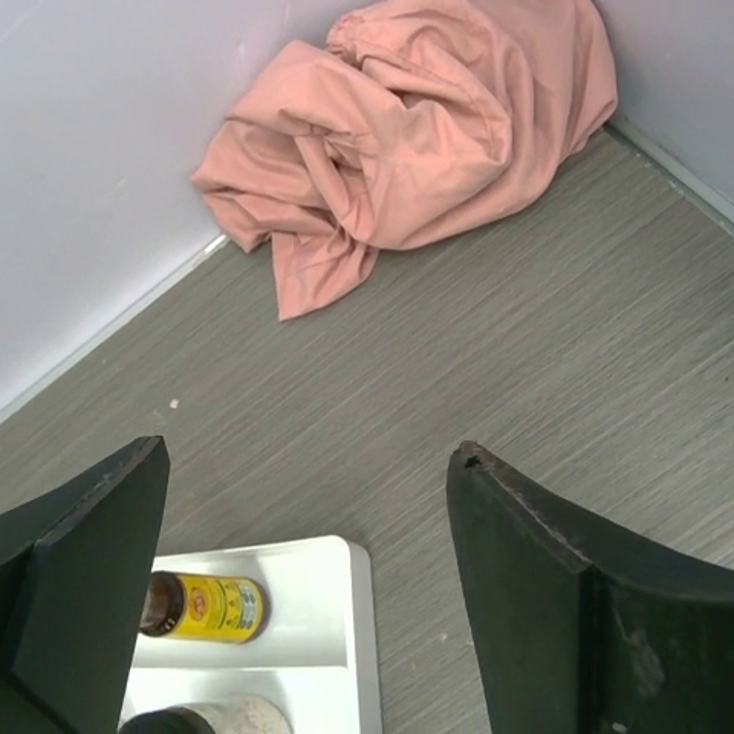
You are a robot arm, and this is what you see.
To line up with the pink cloth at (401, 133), the gripper must shift right.
The image puts the white tray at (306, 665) at a depth of 433 mm.
Only counting the approach direction, the pink cloth is forward of the fingertip plane by 317 mm.
